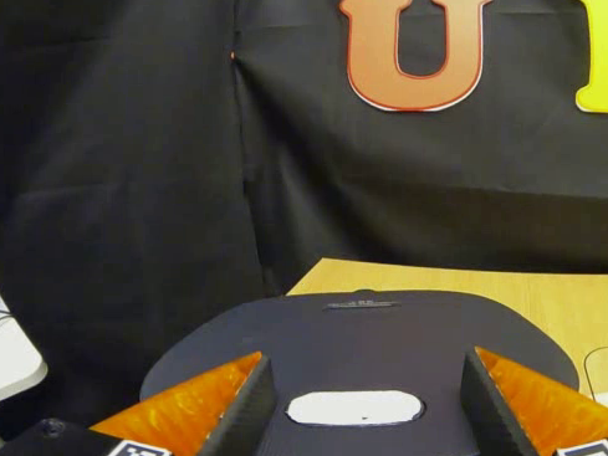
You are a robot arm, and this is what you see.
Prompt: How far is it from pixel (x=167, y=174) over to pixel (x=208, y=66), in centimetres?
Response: Approx. 28.3 cm

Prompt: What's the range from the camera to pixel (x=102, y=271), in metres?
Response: Approx. 0.789 m

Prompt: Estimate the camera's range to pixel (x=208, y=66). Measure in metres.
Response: Approx. 0.796 m

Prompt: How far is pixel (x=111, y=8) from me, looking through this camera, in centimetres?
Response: Approx. 62.4 cm

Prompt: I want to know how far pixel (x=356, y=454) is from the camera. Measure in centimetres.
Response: Approx. 10.4 cm

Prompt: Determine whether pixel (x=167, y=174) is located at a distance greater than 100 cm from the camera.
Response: No

